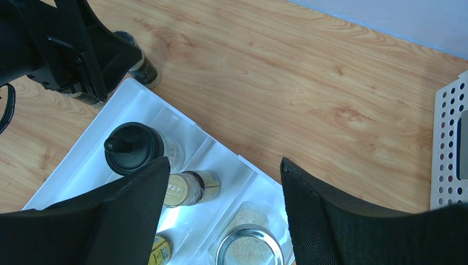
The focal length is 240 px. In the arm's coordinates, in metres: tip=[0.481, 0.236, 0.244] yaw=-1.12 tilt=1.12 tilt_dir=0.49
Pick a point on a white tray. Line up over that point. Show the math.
White tray: at (192, 224)
Where the gripper would land: (240, 179)
Error right in the image ~ -0.073 m
Error up in the image ~ -0.065 m
Image right, in the arm's axes = (cos(yaw), sin(yaw)) = (cos(-1.12), sin(-1.12)) = (0.436, -0.900)
Image up, in the arm's axes = (-sin(yaw), cos(yaw)) = (0.900, 0.436)
Move = error right * image right + error up * image up = -0.073 * (0.436, -0.900) + (-0.065) * (0.900, 0.436) = (-0.090, 0.037) m
New position = tip + move = (0.481, 0.236) + (-0.090, 0.037) = (0.391, 0.273) m
Distance to move = sqrt((-0.090)**2 + 0.037**2) = 0.097 m
Already lined up (within 0.02 m)? 0.097 >= 0.02, so no
